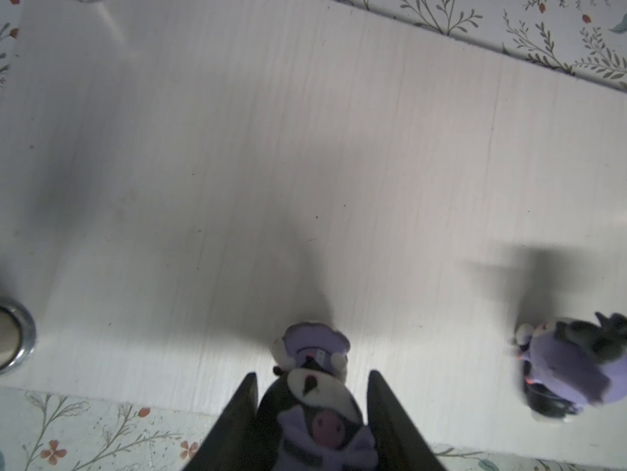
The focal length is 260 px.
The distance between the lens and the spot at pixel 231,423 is 7.0 cm.
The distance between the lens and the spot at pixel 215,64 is 12.7 cm.
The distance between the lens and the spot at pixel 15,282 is 11.2 cm.
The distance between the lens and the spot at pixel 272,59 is 13.0 cm.
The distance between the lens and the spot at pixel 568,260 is 14.7 cm.
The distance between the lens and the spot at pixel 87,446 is 17.1 cm.
